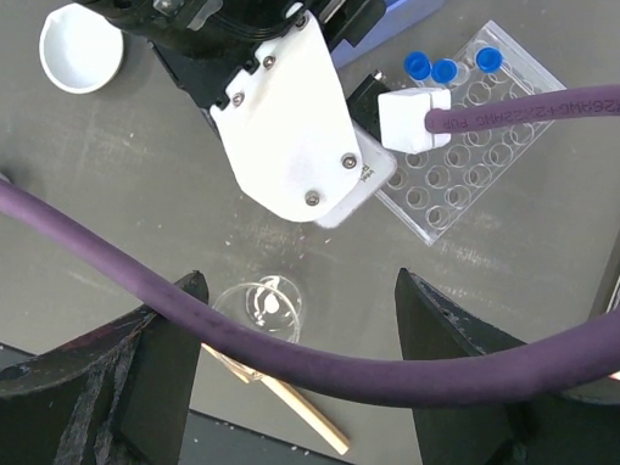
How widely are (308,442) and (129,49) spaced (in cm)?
33.0

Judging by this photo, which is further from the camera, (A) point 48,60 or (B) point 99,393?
(A) point 48,60

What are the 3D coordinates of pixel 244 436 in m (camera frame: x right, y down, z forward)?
(-0.051, 0.157, 0.370)

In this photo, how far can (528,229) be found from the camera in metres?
0.339

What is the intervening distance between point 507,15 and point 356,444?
1.093 feet

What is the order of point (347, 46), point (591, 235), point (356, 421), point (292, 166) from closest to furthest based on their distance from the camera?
point (292, 166), point (347, 46), point (591, 235), point (356, 421)

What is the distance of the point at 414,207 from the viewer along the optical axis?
1.111 ft

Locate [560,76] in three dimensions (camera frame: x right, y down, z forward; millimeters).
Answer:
(177, -110, 330)

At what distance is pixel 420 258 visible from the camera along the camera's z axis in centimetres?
35.0

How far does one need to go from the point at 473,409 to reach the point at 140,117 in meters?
0.344

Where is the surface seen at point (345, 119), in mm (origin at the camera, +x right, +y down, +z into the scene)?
(12, -39, 165)

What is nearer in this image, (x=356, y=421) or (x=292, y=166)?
(x=292, y=166)

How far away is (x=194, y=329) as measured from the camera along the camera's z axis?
102mm

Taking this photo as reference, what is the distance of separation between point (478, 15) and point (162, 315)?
0.324 meters

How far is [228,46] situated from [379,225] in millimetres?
191

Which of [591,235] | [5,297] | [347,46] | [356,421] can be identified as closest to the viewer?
[347,46]

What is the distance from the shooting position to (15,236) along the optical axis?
0.381m

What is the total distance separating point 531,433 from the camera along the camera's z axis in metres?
0.061

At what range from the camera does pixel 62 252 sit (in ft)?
1.238

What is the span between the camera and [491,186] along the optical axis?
340 mm

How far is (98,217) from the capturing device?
0.372 m

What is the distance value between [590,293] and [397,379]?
1.045 feet

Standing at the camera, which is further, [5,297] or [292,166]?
[5,297]
